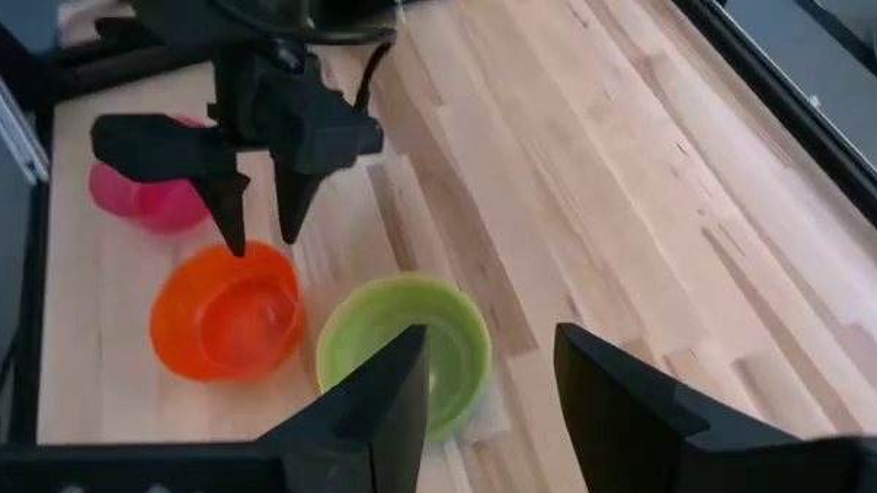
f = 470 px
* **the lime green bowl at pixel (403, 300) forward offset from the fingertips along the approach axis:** 236 millimeters
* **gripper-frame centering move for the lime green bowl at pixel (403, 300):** Left: 49 millimeters and down: 99 millimeters
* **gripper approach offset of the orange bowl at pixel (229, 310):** 278 millimeters
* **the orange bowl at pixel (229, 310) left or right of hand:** Left
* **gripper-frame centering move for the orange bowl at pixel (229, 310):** Left: 208 millimeters and down: 128 millimeters
